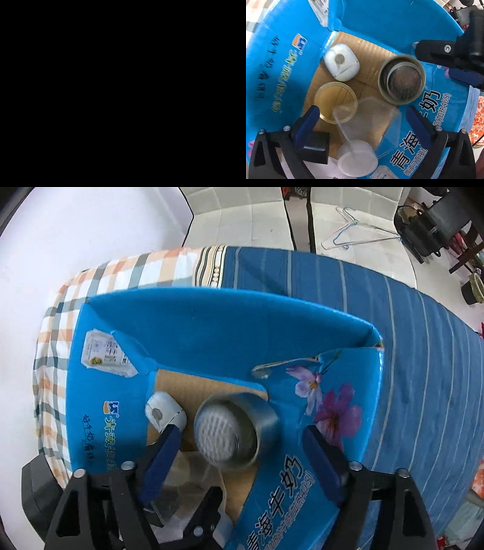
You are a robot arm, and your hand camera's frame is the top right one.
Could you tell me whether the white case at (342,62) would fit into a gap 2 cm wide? no
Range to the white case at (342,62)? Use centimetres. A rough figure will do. roughly 15 cm
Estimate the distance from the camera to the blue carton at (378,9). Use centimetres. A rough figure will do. roughly 13 cm
